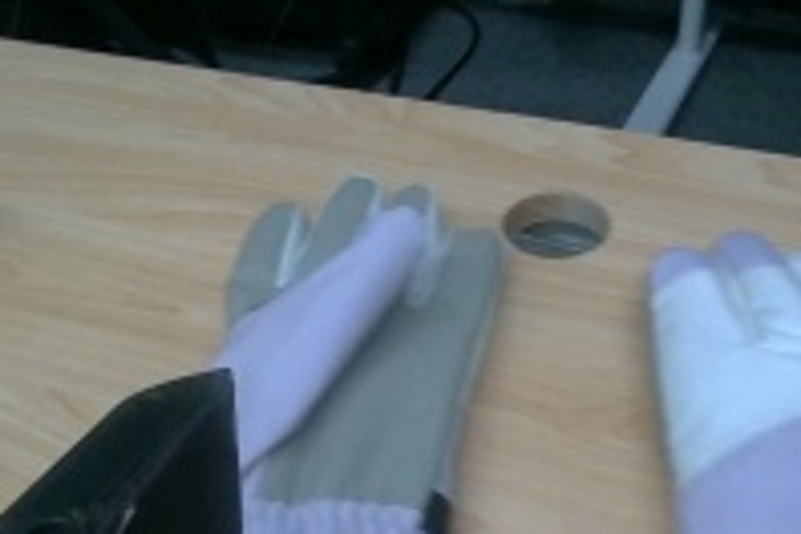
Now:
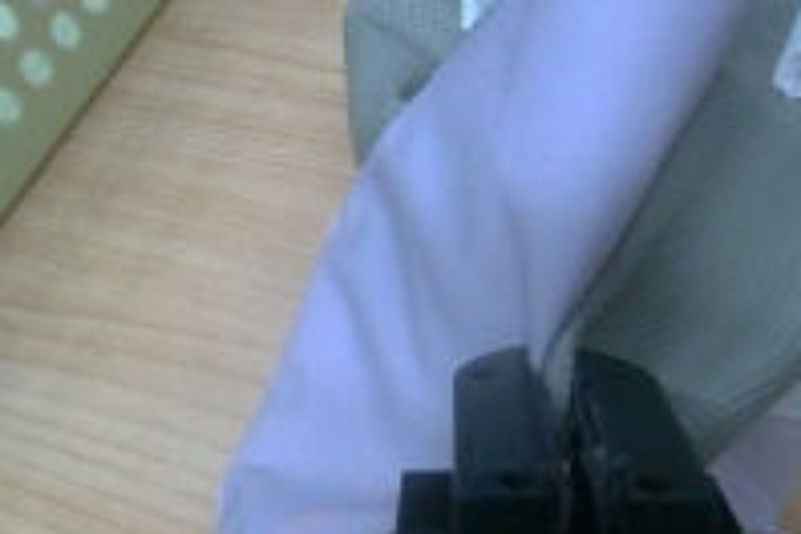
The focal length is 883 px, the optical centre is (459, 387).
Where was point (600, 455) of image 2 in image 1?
on the gripper
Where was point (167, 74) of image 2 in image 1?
out of view
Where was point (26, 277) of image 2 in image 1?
out of view
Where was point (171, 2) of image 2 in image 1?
out of view
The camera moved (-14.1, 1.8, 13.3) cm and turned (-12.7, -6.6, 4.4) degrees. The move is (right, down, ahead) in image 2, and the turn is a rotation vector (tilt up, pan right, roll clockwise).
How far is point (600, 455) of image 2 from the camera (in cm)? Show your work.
In image 1: it moves with the camera, so can't triangulate
Depth ≈ 8.5 cm
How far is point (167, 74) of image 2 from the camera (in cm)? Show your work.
In image 1: out of view, so can't triangulate
Depth ≈ 26.3 cm
